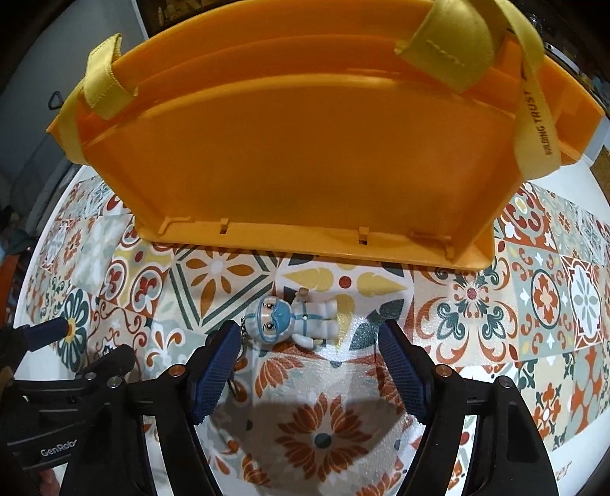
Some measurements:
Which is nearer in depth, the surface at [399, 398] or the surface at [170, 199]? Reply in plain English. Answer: The surface at [399, 398] is nearer the lens.
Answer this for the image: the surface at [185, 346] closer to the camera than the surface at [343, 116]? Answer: no
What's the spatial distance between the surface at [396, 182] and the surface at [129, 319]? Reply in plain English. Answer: Just about 214 millimeters.
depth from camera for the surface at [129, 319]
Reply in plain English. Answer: Roughly 151 millimeters from the viewpoint.
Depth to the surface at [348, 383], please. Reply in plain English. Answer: About 122 millimeters from the camera.
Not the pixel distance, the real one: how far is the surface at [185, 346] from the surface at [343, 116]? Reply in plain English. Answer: 160 millimeters or so.
